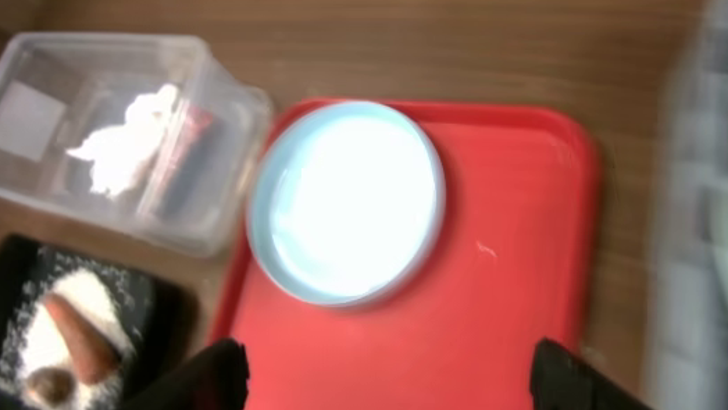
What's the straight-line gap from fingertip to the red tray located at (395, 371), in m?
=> 0.284 metres
